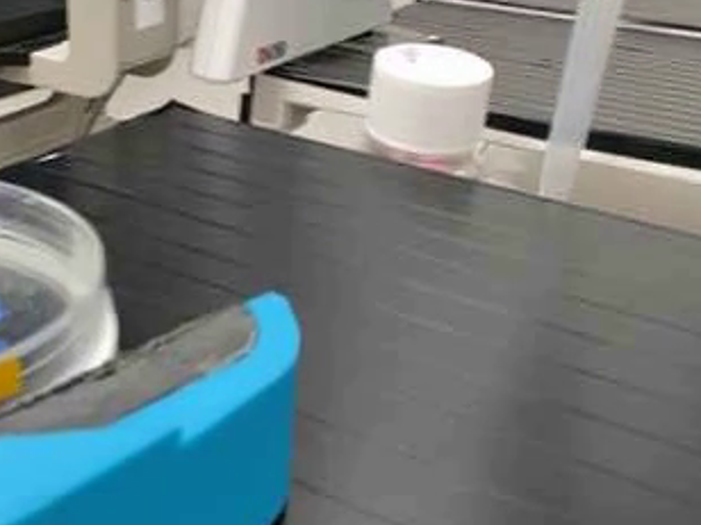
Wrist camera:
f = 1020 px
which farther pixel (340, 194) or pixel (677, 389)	pixel (340, 194)
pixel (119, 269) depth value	22 centimeters
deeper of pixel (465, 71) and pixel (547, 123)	pixel (547, 123)
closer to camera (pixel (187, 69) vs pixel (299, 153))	pixel (299, 153)
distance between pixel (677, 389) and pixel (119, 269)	11 centimeters
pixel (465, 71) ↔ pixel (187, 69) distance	10 centimeters
